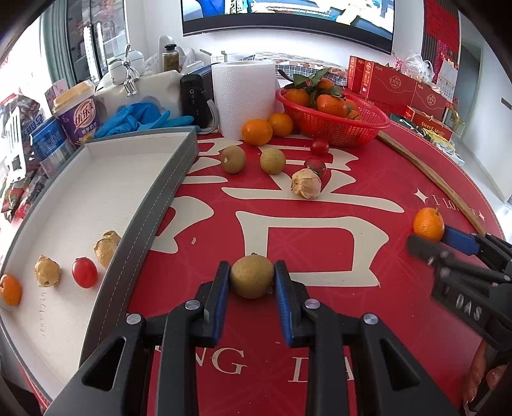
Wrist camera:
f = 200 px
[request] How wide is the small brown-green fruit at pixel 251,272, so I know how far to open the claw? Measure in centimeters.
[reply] Around 2.4 cm.
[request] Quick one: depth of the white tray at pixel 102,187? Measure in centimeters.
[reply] Around 18.6 cm.
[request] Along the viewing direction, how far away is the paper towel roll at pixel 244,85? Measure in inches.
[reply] Around 7.3 in.
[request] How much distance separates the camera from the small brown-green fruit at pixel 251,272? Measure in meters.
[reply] Around 0.104 m.
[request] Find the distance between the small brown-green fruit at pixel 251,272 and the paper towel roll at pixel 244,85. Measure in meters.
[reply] Around 0.197 m.
